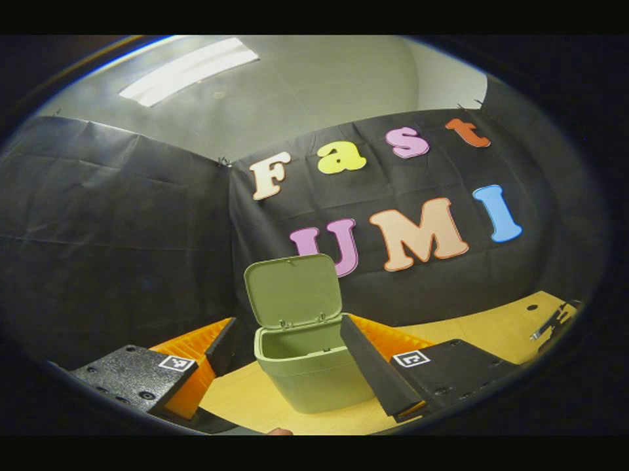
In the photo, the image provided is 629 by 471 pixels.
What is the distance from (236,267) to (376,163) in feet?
2.937

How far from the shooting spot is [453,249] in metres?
0.681

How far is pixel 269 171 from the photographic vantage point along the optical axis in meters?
1.073

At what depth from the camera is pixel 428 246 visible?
0.719 metres

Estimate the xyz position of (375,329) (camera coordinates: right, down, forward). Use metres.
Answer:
(0.042, 0.069, 0.119)

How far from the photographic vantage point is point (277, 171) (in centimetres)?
104.9

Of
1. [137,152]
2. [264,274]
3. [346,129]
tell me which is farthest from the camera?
[346,129]

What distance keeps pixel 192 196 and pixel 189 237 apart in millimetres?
244

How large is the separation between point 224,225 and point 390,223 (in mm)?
808

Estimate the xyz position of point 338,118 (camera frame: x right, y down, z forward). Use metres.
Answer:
(0.182, -0.866, 1.140)

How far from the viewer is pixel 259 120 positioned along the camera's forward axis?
1.304m

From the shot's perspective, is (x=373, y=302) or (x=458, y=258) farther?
(x=373, y=302)

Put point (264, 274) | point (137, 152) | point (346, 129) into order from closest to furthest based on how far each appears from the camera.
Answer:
point (264, 274), point (137, 152), point (346, 129)

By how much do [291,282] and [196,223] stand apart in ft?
2.195

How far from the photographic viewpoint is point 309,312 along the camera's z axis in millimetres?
410

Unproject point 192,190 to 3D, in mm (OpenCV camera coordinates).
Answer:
(-590, -256, 865)

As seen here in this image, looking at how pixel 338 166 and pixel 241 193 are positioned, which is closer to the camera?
pixel 338 166

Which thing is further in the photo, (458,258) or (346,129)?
(346,129)

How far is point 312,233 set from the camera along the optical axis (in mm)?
903

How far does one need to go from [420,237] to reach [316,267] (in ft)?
1.704

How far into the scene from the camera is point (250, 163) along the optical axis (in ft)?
3.751

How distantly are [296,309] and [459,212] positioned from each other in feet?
2.428

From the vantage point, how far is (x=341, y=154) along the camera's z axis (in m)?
0.938
